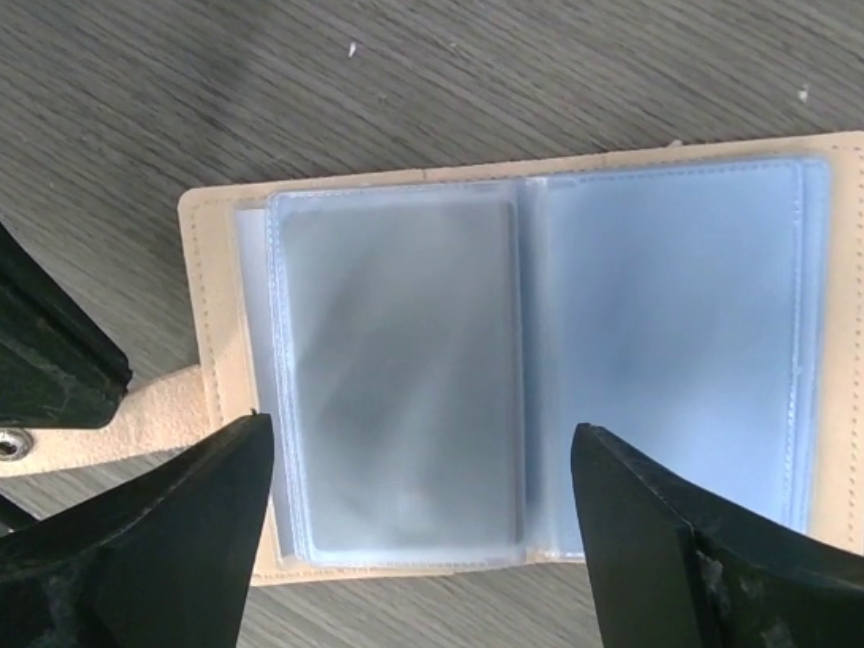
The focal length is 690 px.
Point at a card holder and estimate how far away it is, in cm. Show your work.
Pixel: (482, 311)
Endpoints: (258, 388), (819, 348)
Span in pixels = sqrt((819 - 258)^2 + (388 - 348)^2) = 562 px
Physical span: about 13.5 cm
Distance = focal length * physical span / span in pixels = 690 * 13.5 / 562 = 16.6 cm
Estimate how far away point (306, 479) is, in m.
0.175
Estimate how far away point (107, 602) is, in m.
0.076
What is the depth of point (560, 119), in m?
0.161
